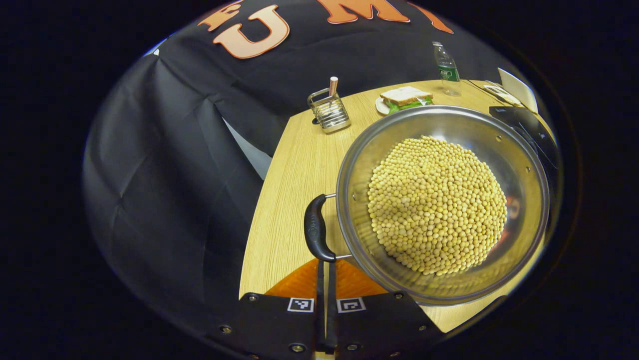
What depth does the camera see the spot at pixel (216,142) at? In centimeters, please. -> 50.5 centimeters.
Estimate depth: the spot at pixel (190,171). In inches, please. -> 16.3 inches.
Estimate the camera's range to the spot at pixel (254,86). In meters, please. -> 0.501 meters.
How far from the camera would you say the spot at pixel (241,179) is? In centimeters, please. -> 59.1 centimeters.
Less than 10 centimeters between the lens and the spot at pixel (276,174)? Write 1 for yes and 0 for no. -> 0
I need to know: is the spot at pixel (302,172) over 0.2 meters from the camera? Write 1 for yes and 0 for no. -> 1
